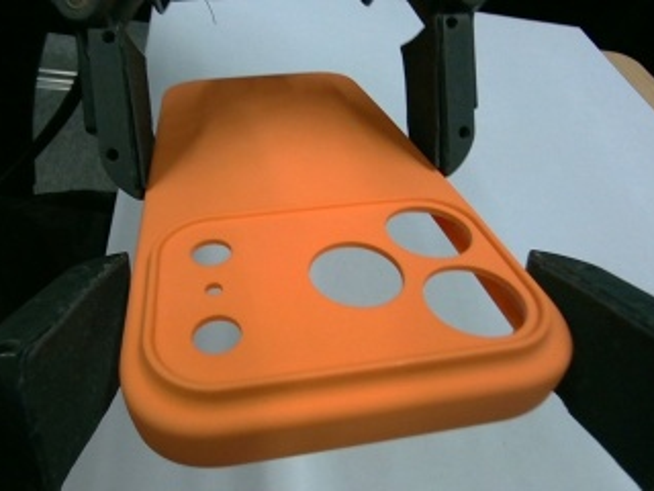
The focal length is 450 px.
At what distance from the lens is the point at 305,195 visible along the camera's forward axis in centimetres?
9.5

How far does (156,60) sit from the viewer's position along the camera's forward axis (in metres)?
0.336

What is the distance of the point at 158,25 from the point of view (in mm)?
365

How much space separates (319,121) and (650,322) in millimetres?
91

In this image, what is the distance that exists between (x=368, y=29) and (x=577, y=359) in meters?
0.432

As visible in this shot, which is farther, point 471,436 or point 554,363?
point 471,436

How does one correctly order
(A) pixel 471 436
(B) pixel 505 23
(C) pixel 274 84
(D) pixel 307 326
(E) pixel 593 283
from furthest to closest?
(B) pixel 505 23 → (A) pixel 471 436 → (C) pixel 274 84 → (E) pixel 593 283 → (D) pixel 307 326

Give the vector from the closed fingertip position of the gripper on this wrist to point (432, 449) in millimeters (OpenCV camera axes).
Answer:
(49, 88, 97)

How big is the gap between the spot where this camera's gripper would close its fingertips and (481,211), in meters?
0.237

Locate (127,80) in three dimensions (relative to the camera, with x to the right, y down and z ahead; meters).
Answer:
(-0.043, -0.036, 0.092)

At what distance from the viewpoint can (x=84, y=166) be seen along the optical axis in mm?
1067

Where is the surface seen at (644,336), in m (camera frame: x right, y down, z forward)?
(0.048, 0.014, 0.072)

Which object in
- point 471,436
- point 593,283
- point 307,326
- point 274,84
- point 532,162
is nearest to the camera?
point 307,326

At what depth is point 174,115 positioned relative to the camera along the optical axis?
136 millimetres

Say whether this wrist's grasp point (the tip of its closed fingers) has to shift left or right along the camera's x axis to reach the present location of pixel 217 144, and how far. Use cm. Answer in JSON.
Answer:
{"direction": "left", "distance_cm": 2.7}

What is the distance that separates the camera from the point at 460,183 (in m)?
0.335

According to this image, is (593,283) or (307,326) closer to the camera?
(307,326)

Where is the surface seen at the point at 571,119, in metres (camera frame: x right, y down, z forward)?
(0.226, -0.117, 0.434)

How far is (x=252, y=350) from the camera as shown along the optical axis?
60 millimetres

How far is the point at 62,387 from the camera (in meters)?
0.067

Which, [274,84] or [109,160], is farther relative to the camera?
[274,84]

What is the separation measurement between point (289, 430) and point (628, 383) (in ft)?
0.184

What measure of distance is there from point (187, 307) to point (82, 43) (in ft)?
0.223

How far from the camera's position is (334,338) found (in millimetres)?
63

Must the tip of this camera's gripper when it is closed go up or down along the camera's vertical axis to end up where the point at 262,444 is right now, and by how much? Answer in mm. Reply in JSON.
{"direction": "down", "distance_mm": 19}

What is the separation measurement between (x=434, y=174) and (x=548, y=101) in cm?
40.8
